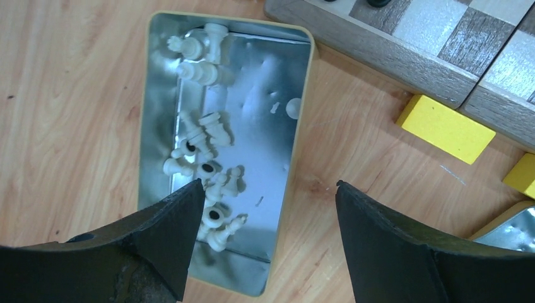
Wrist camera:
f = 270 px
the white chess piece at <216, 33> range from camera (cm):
19
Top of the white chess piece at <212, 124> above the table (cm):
2
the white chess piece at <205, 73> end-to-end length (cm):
3
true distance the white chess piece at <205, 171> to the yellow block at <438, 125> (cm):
18
